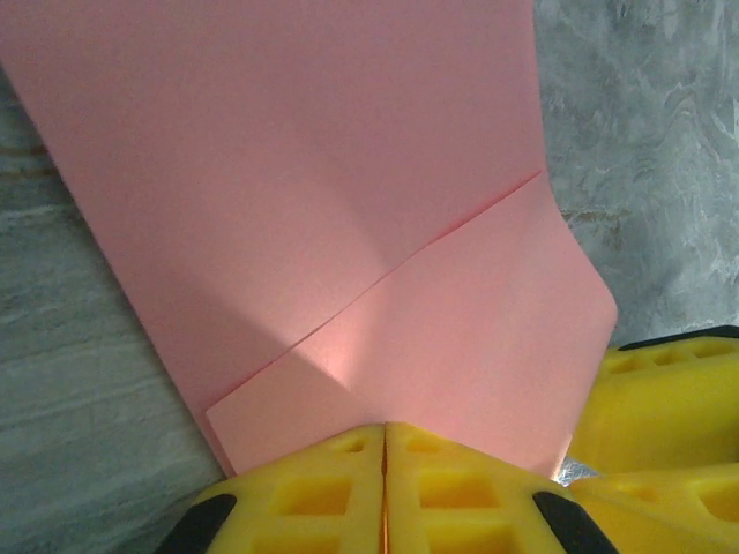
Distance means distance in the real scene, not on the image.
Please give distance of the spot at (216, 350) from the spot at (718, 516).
9.5 centimetres

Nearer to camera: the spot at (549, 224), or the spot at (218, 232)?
the spot at (218, 232)

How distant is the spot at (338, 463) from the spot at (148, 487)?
2.8 centimetres

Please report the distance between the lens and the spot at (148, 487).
6.5 centimetres

